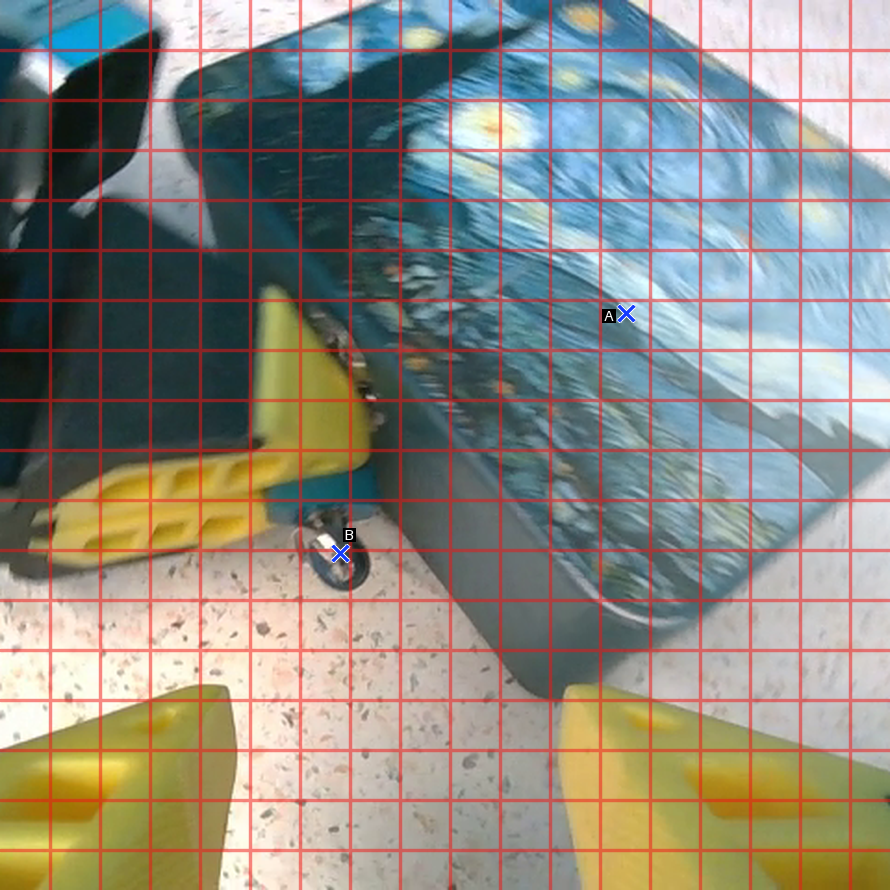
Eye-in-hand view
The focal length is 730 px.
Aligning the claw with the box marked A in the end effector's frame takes 1.9 inches to the right and 1.2 inches up.
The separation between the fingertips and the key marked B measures 2.4 inches.
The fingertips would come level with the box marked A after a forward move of 3.1 inches.
